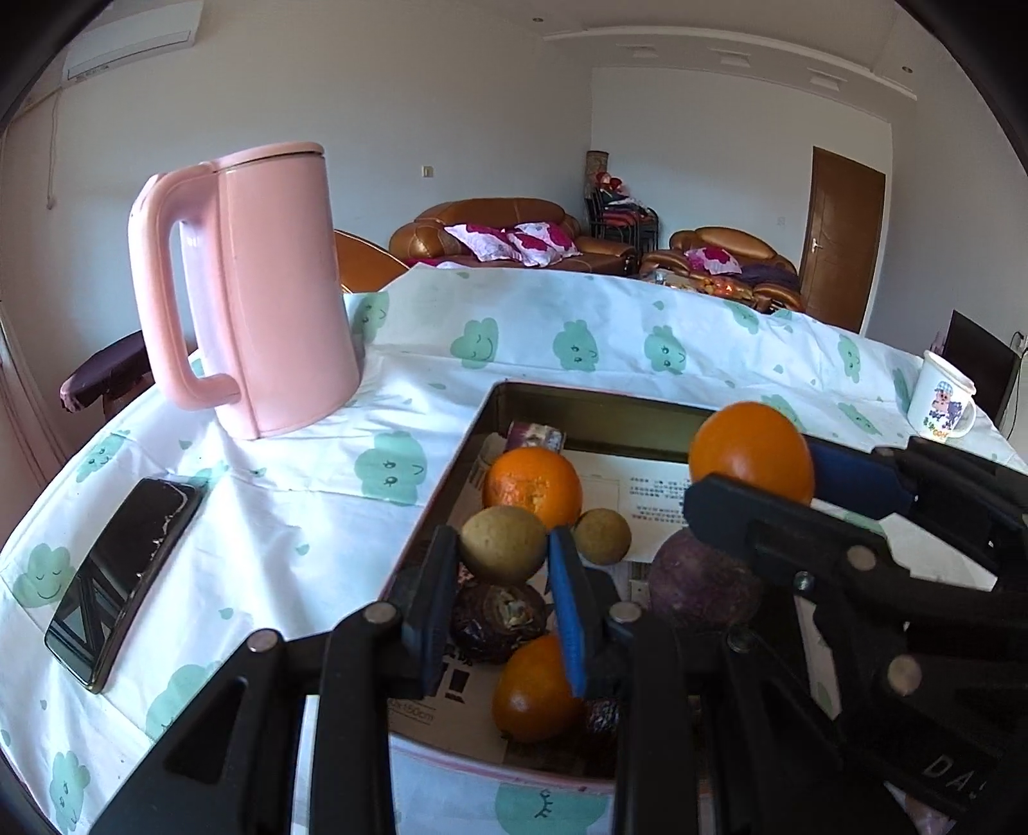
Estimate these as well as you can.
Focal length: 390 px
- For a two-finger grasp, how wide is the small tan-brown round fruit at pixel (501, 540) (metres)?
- 0.025 m
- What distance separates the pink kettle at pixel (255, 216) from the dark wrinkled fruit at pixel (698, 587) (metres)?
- 0.310 m
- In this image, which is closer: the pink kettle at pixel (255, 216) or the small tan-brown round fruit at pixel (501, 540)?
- the small tan-brown round fruit
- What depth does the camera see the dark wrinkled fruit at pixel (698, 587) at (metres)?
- 0.123 m
